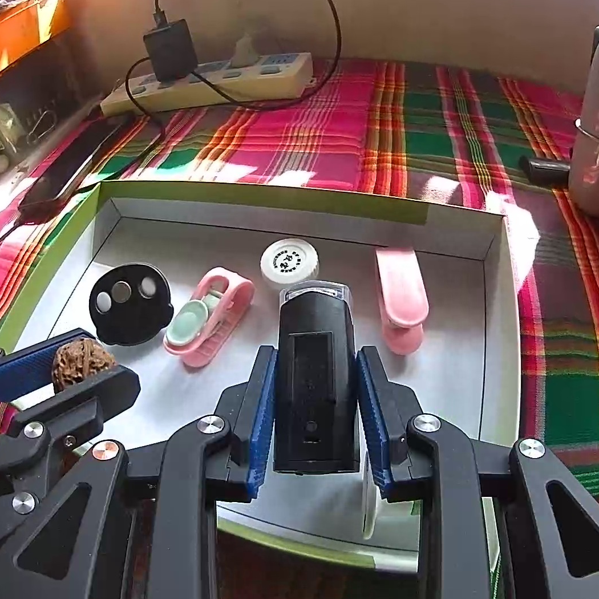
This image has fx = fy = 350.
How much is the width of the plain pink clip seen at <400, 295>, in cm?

~2.0 centimetres

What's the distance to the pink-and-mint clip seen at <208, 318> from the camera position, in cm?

~14.5 centimetres

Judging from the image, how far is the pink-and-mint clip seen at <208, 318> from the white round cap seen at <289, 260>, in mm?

~45 millimetres

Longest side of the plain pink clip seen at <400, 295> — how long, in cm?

~4.6 centimetres

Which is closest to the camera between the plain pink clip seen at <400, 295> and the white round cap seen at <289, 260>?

The plain pink clip

